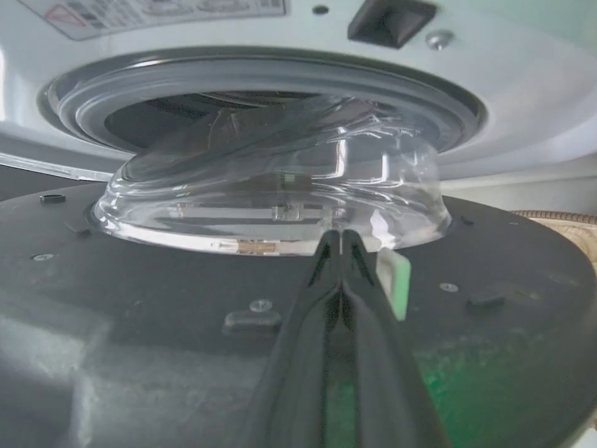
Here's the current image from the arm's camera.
Operator: If you measured straight from point (70, 83) to point (554, 175) with a ruler, what would you get (cm)? Answer in JSON.
Robot: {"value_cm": 49.5}
Operator: Depth to point (554, 175), please. Measure in cm. Answer in JSON.
Robot: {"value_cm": 36.3}
Operator: Give an estimate of the distance between point (87, 76) and point (47, 135). Measure in cm. Answer in JSON.
Robot: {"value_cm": 16.2}
Operator: Does point (46, 156) appear closer to the camera than point (47, 135) in this picture? Answer in JSON.
Robot: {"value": false}
Operator: Depth to point (542, 185), please. Measure in cm. Answer in JSON.
Robot: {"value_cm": 39.0}
Operator: Can you estimate how far point (542, 185) is from point (46, 156) (cm)? Answer in JSON.
Robot: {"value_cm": 58.9}
Operator: At what distance from the camera does point (63, 146) appear (cm)? Answer in JSON.
Robot: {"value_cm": 30.2}
